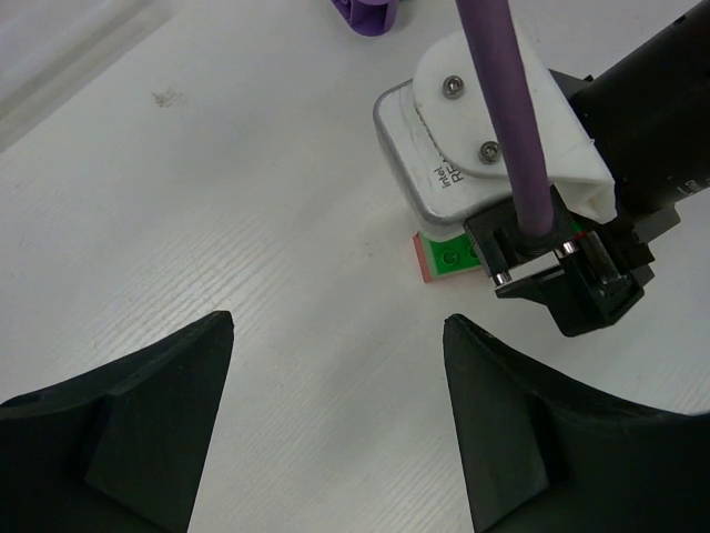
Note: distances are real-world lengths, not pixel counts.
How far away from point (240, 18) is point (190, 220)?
15.2 cm

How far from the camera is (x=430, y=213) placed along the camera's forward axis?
0.107 m

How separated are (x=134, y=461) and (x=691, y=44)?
0.184 metres

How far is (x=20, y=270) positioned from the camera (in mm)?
274

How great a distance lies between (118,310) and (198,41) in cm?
19.4

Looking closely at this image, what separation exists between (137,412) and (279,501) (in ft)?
0.676

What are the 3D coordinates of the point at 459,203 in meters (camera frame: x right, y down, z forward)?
(0.026, -0.017, 0.104)

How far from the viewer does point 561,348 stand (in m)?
0.282

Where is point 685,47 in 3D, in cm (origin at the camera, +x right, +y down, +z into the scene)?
(10.1, -6.8, 12.9)

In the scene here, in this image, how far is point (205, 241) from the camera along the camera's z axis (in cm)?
28.2

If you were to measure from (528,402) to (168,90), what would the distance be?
309 millimetres

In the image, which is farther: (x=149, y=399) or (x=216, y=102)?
(x=216, y=102)

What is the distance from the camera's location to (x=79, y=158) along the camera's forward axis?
0.287 meters

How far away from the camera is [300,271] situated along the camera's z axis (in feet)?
0.924

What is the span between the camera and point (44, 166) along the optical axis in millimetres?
285

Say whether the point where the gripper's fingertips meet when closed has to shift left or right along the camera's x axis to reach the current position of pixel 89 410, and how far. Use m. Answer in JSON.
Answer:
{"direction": "left", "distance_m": 0.038}

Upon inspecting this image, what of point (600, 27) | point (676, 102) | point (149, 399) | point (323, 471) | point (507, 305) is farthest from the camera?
point (600, 27)

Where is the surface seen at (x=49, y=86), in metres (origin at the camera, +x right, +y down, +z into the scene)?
(-0.204, -0.127, 0.290)

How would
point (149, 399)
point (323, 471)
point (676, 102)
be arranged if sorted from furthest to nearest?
point (323, 471) → point (676, 102) → point (149, 399)

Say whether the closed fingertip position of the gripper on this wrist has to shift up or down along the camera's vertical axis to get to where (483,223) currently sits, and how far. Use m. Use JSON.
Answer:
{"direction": "up", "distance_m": 0.029}

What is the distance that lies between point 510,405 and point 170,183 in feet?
0.875

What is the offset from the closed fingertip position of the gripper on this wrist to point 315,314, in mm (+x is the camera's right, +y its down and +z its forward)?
(-17, 10, 129)

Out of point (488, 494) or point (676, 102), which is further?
point (676, 102)

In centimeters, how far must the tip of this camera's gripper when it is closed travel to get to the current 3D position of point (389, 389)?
13.9

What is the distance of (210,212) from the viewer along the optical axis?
285 mm

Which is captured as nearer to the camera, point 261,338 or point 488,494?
point 488,494

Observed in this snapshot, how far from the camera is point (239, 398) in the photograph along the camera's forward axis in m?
0.268
